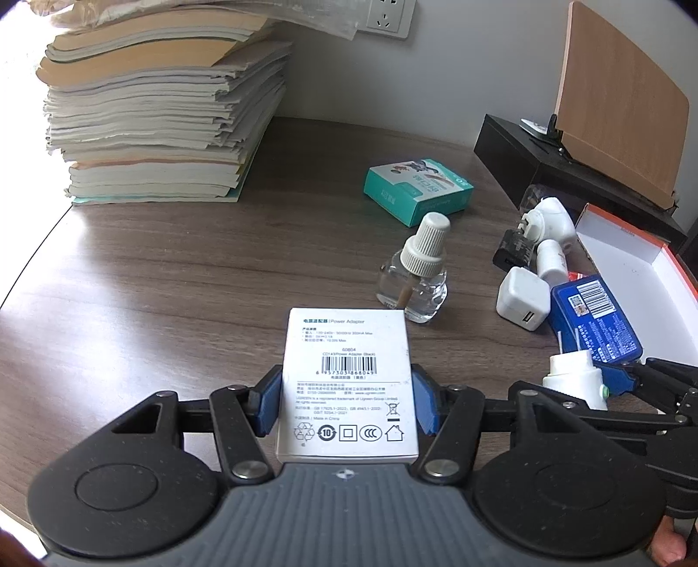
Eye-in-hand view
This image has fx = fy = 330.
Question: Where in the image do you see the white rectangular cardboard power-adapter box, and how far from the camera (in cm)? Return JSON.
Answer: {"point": [346, 384], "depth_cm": 13.6}

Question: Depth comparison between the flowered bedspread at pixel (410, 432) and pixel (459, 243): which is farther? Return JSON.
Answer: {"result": null}

